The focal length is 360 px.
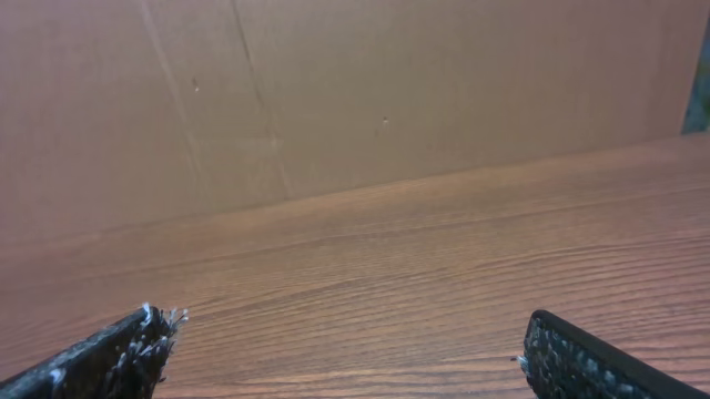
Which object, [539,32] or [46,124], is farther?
[46,124]

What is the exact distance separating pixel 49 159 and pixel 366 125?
0.565m

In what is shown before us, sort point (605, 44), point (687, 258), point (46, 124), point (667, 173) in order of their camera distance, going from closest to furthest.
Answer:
point (687, 258) < point (667, 173) < point (605, 44) < point (46, 124)

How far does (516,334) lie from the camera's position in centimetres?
30.3

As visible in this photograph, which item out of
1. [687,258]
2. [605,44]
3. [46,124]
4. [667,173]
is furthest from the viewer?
[46,124]

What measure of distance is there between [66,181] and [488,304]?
73.5cm

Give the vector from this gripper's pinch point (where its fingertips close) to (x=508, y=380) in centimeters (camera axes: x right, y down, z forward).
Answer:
(11.8, 10.3, 17.3)

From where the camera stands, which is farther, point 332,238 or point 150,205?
point 150,205

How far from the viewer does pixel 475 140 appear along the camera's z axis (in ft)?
1.962

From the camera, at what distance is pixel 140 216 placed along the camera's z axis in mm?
677

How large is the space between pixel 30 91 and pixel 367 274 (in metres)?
0.624

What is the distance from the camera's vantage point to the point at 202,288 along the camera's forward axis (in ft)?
1.496

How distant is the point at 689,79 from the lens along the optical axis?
21.35 inches

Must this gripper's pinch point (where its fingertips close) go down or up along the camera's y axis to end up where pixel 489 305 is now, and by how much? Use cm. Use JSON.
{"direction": "down", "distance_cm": 6.7}

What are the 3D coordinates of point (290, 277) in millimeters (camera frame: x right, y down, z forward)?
(-76, 98, 441)

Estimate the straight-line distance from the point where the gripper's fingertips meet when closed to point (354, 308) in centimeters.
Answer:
28.7

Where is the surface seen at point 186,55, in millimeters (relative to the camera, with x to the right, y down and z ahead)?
(-254, -219, 551)

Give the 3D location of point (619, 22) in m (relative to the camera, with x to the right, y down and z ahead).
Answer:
(0.384, -0.252, 0.512)

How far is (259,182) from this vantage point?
2.101 feet

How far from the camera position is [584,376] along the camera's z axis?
0.074 metres

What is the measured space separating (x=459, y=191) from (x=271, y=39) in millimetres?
368

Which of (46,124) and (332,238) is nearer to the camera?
(332,238)

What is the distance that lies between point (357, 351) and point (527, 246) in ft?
0.738

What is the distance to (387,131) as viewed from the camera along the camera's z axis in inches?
23.40

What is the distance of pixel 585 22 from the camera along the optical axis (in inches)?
20.24

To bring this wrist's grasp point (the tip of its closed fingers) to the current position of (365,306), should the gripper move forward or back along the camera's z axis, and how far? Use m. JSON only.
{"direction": "forward", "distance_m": 0.275}

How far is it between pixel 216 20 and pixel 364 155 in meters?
0.304
